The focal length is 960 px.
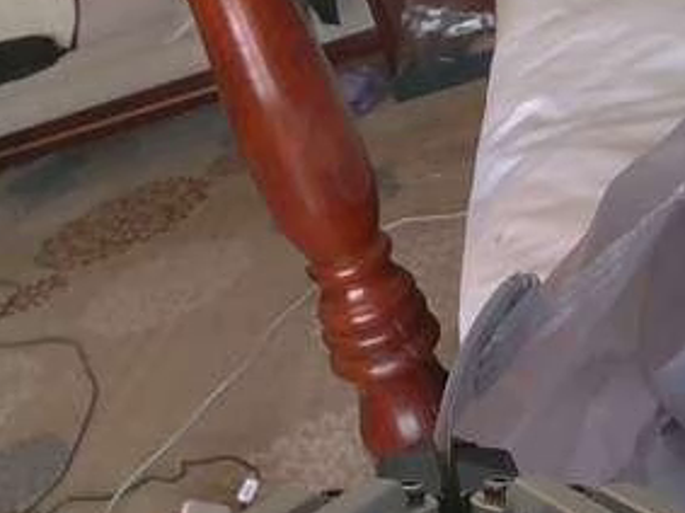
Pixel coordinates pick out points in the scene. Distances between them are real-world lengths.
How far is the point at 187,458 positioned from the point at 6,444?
501 millimetres

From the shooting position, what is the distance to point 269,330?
1985 mm

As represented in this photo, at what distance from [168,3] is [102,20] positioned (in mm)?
303

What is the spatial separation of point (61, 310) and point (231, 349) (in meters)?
0.735

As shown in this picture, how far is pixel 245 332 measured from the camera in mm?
2016

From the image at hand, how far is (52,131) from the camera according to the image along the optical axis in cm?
343.9

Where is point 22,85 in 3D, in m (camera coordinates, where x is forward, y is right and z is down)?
(3.596, -1.187, -0.636)

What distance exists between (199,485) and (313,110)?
97.1 centimetres

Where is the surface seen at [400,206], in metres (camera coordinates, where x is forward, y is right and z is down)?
(2.318, 0.143, -0.120)

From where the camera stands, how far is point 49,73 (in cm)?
366.1

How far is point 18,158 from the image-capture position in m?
3.806

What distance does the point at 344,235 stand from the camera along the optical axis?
0.801m

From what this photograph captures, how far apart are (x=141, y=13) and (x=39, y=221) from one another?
991 millimetres

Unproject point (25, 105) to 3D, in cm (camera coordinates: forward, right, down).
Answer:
(343.4, -112.5, -53.8)

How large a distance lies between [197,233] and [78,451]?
0.948 meters

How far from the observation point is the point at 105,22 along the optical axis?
3851 millimetres

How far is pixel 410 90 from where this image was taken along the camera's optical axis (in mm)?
3098

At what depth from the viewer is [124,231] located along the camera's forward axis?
289.9cm
